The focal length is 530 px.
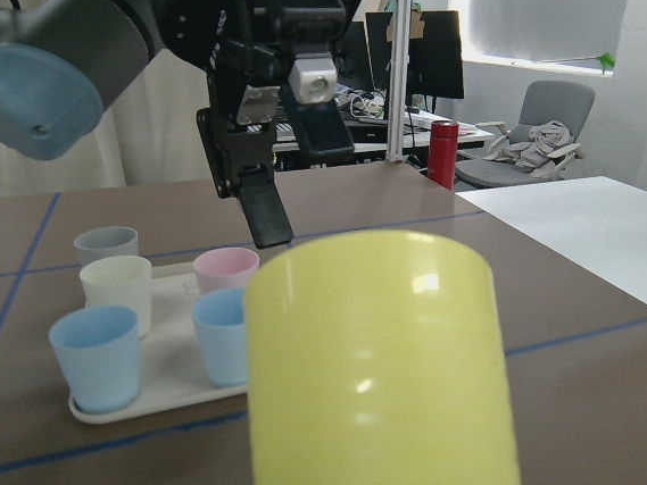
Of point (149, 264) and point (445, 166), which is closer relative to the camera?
point (149, 264)

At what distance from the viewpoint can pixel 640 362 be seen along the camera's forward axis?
569mm

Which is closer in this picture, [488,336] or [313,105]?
[488,336]

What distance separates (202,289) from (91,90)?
0.32 meters

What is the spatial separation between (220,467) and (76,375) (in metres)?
0.15

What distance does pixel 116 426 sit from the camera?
496 millimetres

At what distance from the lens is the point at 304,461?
4.40 inches

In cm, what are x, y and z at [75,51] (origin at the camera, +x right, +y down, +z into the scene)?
(-14.9, -11.5, 31.6)

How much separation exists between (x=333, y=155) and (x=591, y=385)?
429 mm

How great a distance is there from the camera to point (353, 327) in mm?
114

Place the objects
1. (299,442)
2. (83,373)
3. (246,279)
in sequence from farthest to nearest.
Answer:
(246,279), (83,373), (299,442)

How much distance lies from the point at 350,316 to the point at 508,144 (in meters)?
3.06

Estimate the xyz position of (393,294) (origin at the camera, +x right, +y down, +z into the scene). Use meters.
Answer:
(0.016, 0.012, 0.116)

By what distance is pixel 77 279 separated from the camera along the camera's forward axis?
0.76 meters

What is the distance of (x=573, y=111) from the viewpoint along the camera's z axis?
261.9 cm

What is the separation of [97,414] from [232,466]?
5.81 inches

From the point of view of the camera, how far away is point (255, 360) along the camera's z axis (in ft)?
0.43

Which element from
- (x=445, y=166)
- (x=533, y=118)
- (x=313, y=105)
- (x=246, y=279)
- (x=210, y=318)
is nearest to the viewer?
(x=313, y=105)

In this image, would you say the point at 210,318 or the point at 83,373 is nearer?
the point at 83,373

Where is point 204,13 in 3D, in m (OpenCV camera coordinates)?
(-0.066, -0.128, 0.292)

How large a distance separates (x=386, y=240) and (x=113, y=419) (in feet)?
1.51

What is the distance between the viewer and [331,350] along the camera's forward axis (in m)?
0.11

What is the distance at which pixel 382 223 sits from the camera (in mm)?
955
